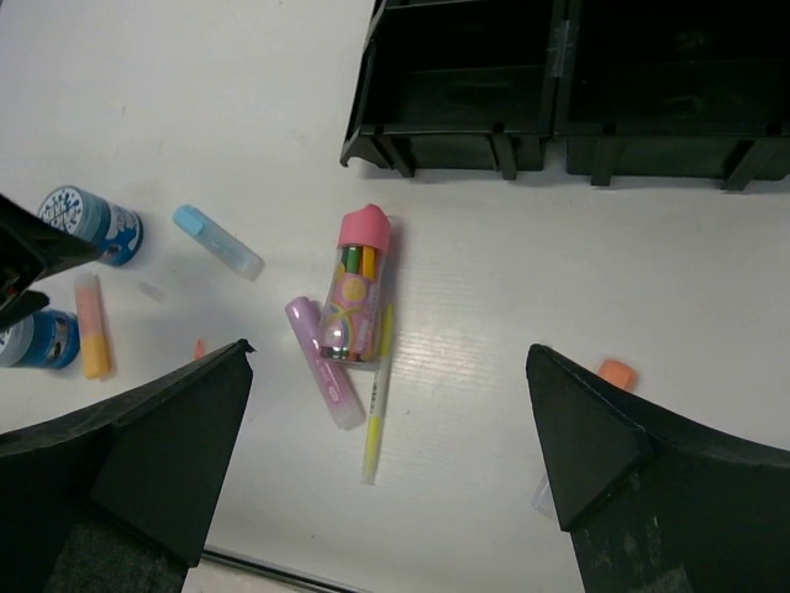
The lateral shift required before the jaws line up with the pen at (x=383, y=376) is 1.3 cm to the left.
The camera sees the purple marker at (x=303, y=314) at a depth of 41.4 cm.
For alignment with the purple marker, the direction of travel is left.
